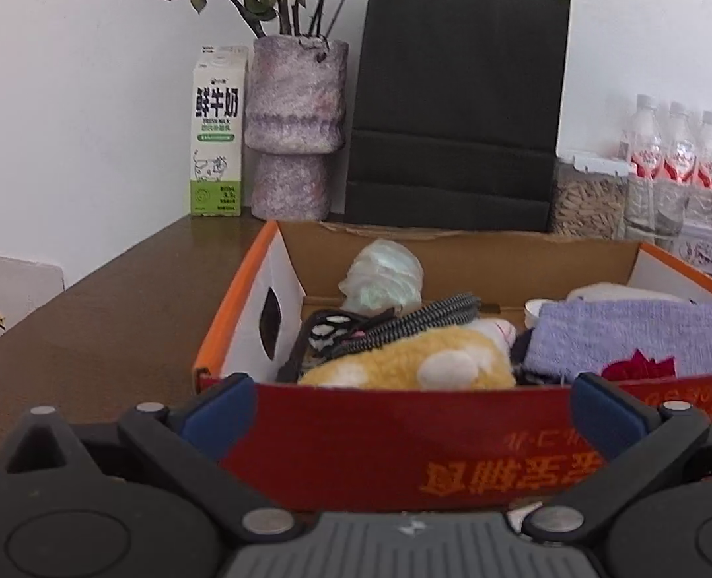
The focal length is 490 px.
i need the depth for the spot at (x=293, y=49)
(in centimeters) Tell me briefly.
Estimated at 54.1 cm.
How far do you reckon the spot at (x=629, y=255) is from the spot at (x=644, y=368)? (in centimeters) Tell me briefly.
I'd say 22.4 cm.
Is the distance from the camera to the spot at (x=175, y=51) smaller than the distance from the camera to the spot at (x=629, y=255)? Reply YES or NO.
NO
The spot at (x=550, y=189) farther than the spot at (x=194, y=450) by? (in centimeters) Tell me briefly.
It's 48.7 cm farther away.
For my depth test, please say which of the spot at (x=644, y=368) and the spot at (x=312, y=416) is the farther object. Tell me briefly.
The spot at (x=644, y=368).
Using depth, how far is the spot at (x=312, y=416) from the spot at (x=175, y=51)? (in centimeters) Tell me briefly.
roughly 70.5 cm
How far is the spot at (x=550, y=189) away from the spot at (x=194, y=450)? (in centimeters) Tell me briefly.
Just about 57.7 cm.
